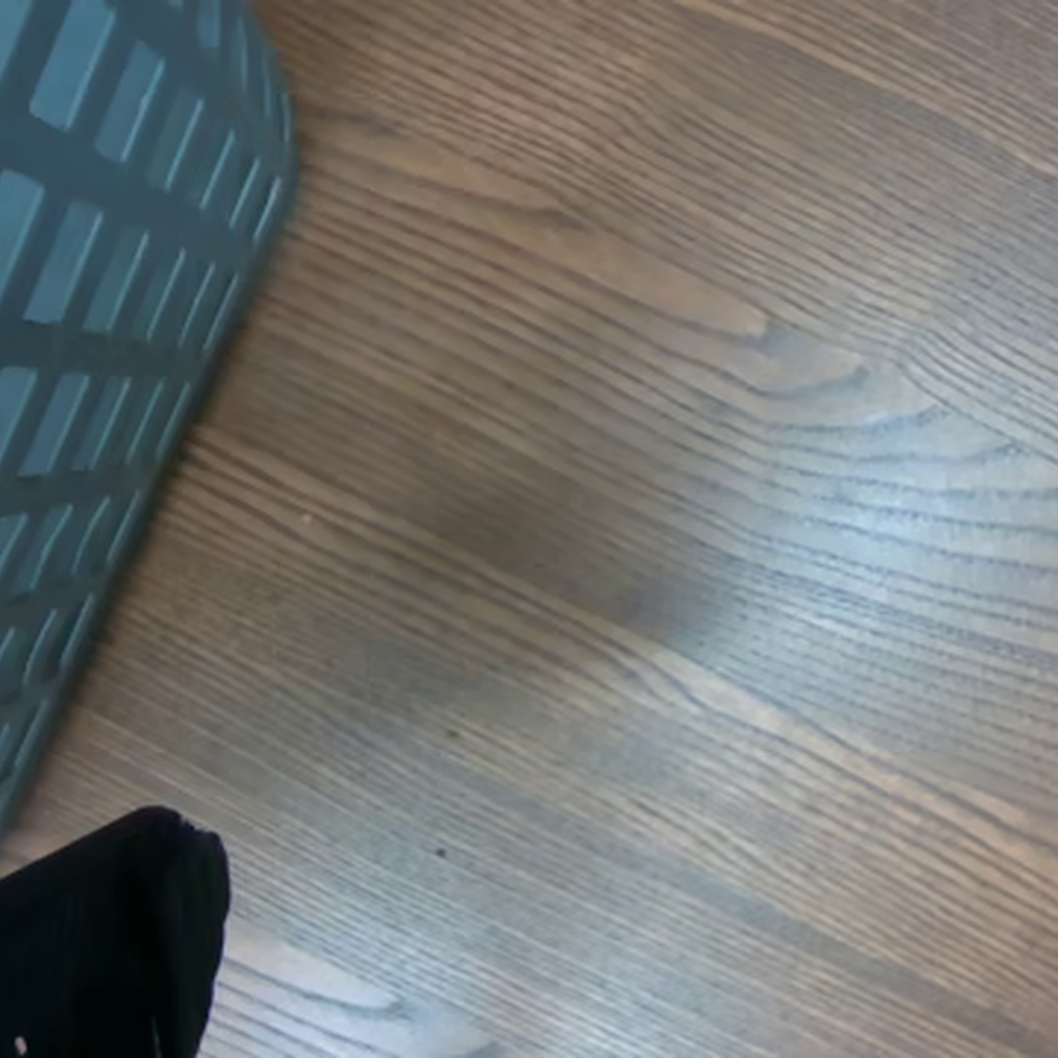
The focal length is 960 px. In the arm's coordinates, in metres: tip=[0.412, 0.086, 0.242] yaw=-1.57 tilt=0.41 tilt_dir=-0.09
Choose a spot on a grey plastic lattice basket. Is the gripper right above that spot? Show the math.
Grey plastic lattice basket: at (1, 163)
Where the gripper would land: (628, 590)
Error right in the image ≈ -0.112 m
Error up in the image ≈ 0.094 m
Image right, in the arm's axes = (cos(yaw), sin(yaw)) = (cos(-1.57), sin(-1.57)) = (0.001, -1.000)
Image up, in the arm's axes = (-sin(yaw), cos(yaw)) = (1.000, 0.001)
Move = error right × image right + error up × image up = -0.112 × (0.001, -1.000) + 0.094 × (1.000, 0.001) = (0.094, 0.112) m
New position = tip + move = (0.412, 0.086) + (0.094, 0.112) = (0.506, 0.198) m
Distance to move = √(0.094² + 0.112²) = 0.146 m
Lined up (within 0.02 m)? 0.146 ≥ 0.02, so no
